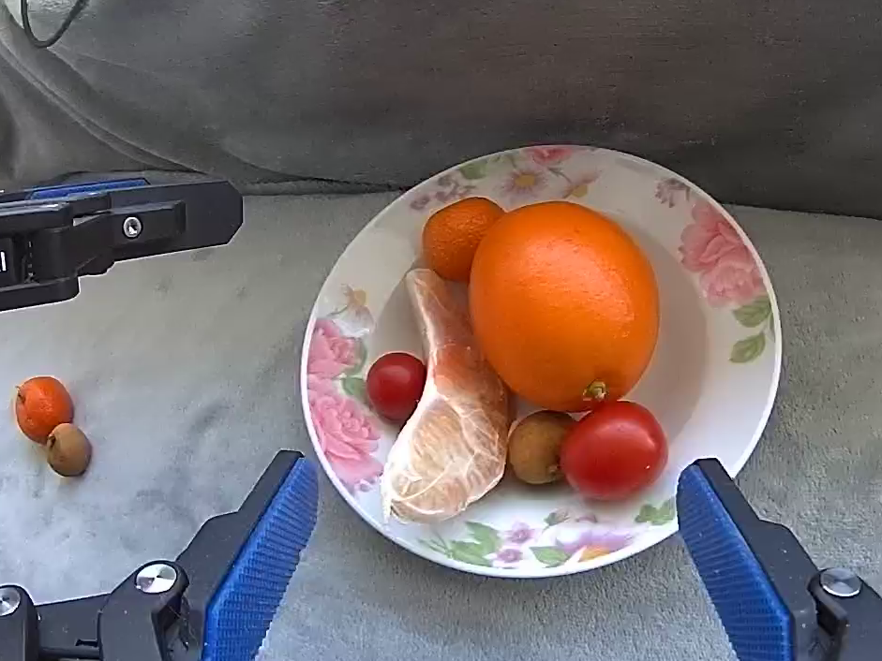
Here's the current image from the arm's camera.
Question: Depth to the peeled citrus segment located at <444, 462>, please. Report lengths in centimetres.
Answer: 16.7

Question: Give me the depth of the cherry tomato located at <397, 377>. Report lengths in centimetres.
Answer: 20.5

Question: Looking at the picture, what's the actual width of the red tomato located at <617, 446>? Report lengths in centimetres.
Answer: 3.1

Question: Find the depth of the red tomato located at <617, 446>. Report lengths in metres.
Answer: 0.164

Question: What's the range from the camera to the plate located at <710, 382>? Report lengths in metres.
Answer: 0.191

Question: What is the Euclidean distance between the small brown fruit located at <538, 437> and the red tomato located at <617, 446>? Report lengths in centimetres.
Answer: 3.1

